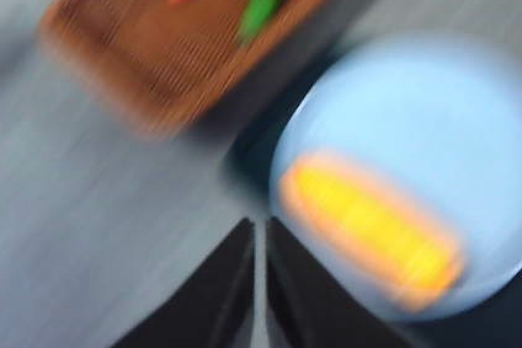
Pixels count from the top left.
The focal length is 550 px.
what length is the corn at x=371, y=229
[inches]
about 5.5 inches
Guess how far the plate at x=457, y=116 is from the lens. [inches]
about 18.2 inches
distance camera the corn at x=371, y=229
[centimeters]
about 37.7 centimeters
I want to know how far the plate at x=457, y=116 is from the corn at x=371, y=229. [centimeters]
about 14.3 centimeters
